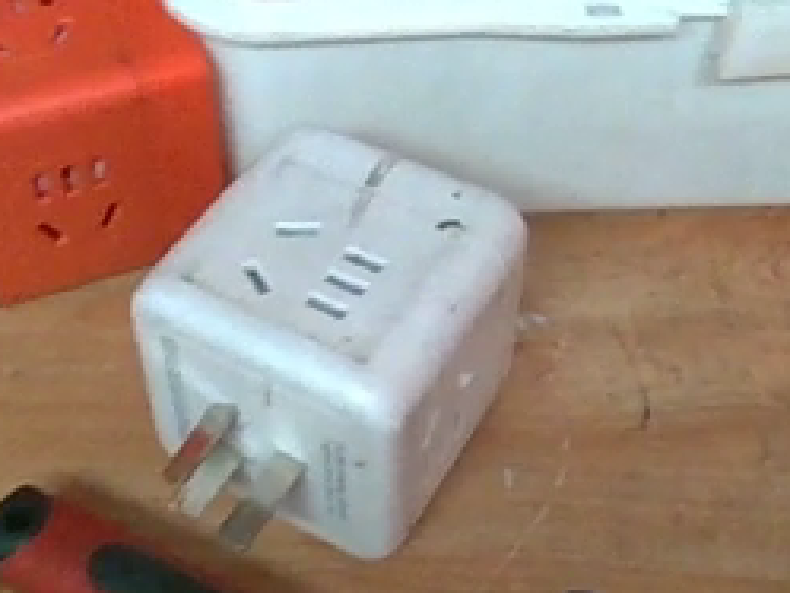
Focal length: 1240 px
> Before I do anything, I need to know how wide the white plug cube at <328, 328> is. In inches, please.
2.7 inches
